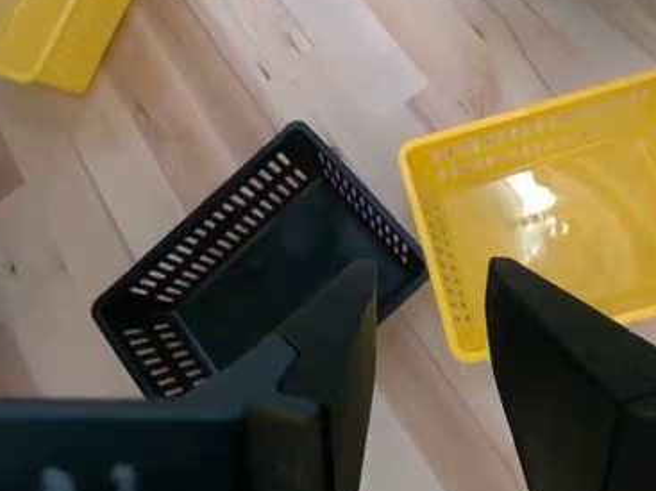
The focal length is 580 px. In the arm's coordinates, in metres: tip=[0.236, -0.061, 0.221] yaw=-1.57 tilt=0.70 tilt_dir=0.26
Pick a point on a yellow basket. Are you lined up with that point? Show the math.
Yellow basket: pixel (587, 200)
Where the gripper would land if lowered vertically: (482, 343)
Gap right in the image ≈ 0.063 m
Gap up in the image ≈ 0.080 m
Image right, in the arm's axes = (cos(yaw), sin(yaw)) = (cos(-1.57), sin(-1.57)) = (0.001, -1.000)
Image up, in the arm's axes = (-sin(yaw), cos(yaw)) = (1.000, 0.001)
Move = gap right * image right + gap up * image up = 0.063 * (0.001, -1.000) + 0.080 * (1.000, 0.001) = (0.080, -0.063) m
Target = tip + move = (0.236, -0.061) + (0.080, -0.063) = (0.316, -0.124) m
Length of the move = sqrt(0.080^2 + (-0.063)^2) = 0.102 m
Lined up (within 0.02 m)? 0.102 >= 0.02, so no
